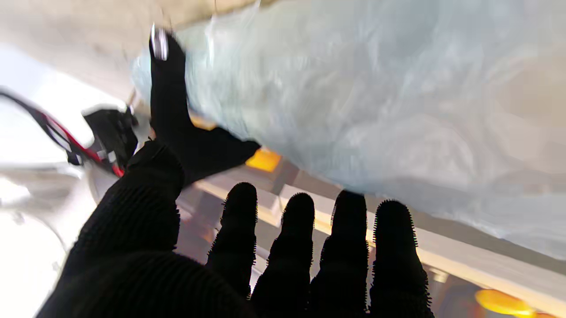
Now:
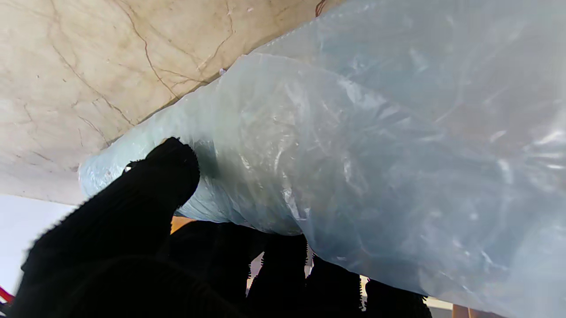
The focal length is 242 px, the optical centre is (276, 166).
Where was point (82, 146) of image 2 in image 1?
[118, 33]
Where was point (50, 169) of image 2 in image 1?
[73, 40]
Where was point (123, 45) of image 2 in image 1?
out of view
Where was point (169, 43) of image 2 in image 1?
out of view
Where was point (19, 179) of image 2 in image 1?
[34, 38]
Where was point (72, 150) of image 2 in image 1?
[106, 32]
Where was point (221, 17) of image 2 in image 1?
out of view
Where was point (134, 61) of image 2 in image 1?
out of view
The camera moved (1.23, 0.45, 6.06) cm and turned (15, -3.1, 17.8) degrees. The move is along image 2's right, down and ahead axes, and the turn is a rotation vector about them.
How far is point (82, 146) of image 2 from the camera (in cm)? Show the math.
Same point in image 1: (118, 33)
Lens distortion: small
With the camera's turn undone = (118, 33) rotated by (-15, 3.1, -17.8) degrees = (126, 154)
Disparity in x = 126 − 82 = 44 px
Pixels from centre = 126 − 276 = -150 px
Depth = (focal length × move right − pixels from centre × move ahead) ÷ disparity = (242 × 1.23 − (-150) × 6.06) ÷ 44 = (297.66 − (-909)) ÷ 44 = 1206.66 ÷ 44 = 27.4 cm
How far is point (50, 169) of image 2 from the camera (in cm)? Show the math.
Same point in image 1: (73, 40)
Lens distortion: small
With the camera's turn undone = (73, 40) rotated by (-15, 3.1, -17.8) degrees = (89, 172)
Disparity in x = 89 − 50 = 39 px
Pixels from centre = 89 − 276 = -187 px
Depth = (focal length × move right − pixels from centre × move ahead) ÷ disparity = (242 × 1.23 − (-187) × 6.06) ÷ 39 = (297.66 − (-1133.22)) ÷ 39 = 1430.88 ÷ 39 = 36.7 cm
